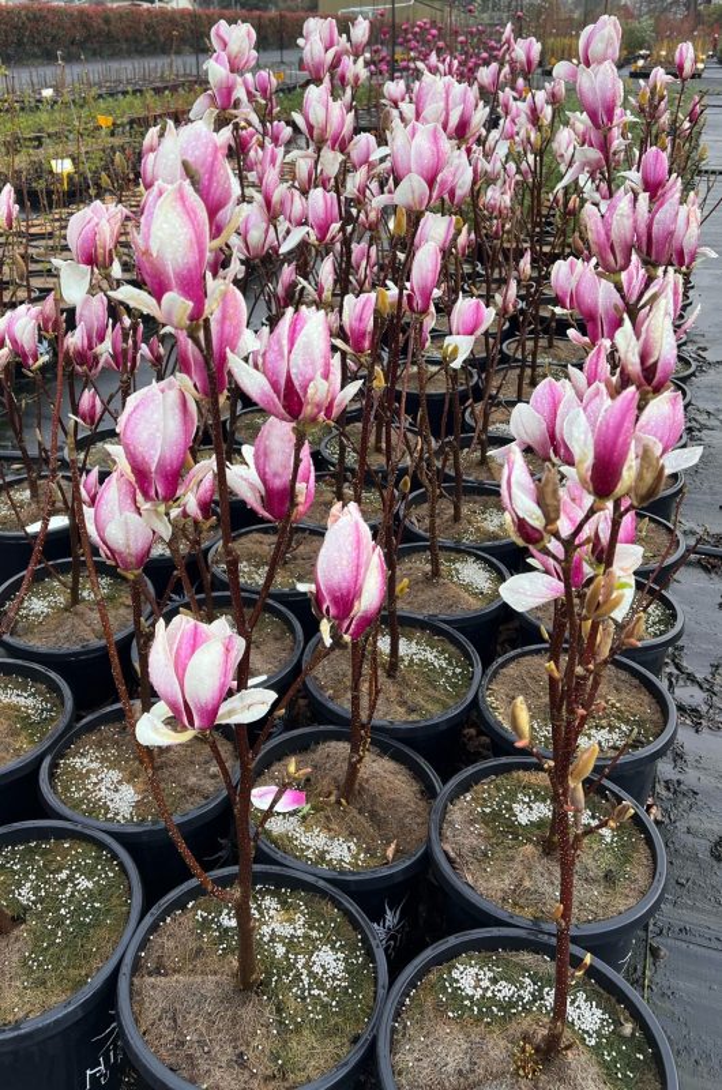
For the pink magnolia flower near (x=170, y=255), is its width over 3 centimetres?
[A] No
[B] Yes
[B]
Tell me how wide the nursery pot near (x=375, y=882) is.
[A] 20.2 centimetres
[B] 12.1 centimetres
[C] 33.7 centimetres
[C]
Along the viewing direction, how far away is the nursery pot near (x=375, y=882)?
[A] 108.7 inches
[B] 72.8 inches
[B]
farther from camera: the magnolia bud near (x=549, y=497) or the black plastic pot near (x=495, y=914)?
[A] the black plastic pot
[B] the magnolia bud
[A]
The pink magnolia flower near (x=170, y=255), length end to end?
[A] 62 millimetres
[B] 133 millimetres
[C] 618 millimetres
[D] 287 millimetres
[B]
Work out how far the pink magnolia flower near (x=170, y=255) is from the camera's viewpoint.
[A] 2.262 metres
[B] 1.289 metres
[B]
